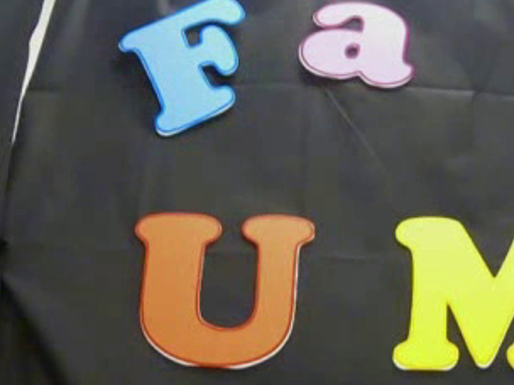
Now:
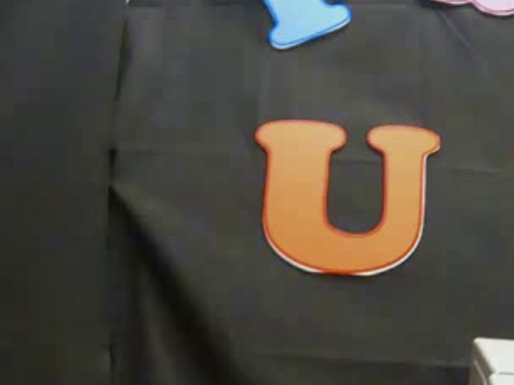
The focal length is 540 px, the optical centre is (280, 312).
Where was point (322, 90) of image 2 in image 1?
[202, 178]
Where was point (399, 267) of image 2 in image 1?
[270, 360]
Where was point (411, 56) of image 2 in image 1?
[293, 137]
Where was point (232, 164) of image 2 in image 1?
[115, 257]
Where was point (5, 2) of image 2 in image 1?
out of view
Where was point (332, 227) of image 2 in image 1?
[204, 321]
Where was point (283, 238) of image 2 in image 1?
[158, 333]
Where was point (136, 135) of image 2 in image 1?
[27, 225]
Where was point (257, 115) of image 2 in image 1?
[139, 207]
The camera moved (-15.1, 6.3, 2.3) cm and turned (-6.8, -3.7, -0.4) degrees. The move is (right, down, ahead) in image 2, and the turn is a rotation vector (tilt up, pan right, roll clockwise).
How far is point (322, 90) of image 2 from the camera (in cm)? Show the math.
Match in image 1: (202, 178)
Lens distortion: too large to triangulate
Depth: about 88.0 cm
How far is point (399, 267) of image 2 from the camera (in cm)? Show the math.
Match in image 1: (270, 360)
Lens distortion: too large to triangulate
Depth: about 86.9 cm
